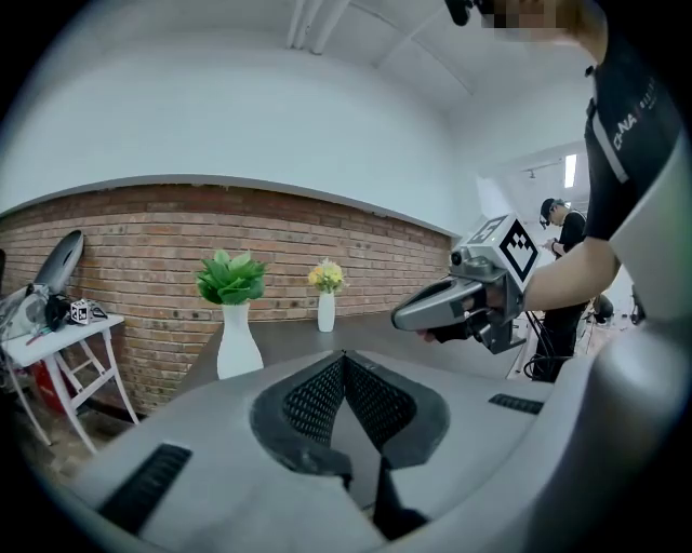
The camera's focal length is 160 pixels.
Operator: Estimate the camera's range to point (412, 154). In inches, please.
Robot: 43.0 inches
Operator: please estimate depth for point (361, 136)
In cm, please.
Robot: 88.4 centimetres
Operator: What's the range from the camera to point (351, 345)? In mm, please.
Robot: 597 millimetres
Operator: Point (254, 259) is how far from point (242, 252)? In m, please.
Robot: 0.072 metres
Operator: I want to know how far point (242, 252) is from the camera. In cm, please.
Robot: 73.7 centimetres
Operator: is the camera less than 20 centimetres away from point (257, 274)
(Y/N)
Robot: N
